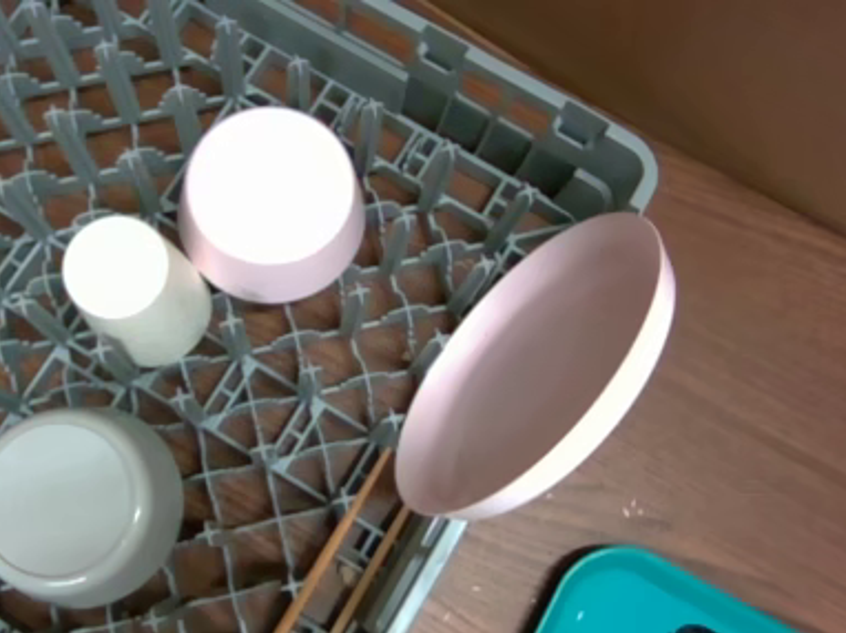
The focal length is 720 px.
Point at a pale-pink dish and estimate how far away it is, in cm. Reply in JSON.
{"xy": [275, 204], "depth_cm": 41.3}
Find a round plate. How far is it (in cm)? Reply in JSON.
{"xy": [539, 366], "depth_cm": 39.3}
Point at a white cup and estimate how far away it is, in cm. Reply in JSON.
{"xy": [136, 291], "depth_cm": 37.9}
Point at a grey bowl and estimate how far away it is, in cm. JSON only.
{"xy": [76, 507], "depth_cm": 37.5}
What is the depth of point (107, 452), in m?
0.381
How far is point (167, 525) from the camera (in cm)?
40.1
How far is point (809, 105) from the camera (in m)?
0.439
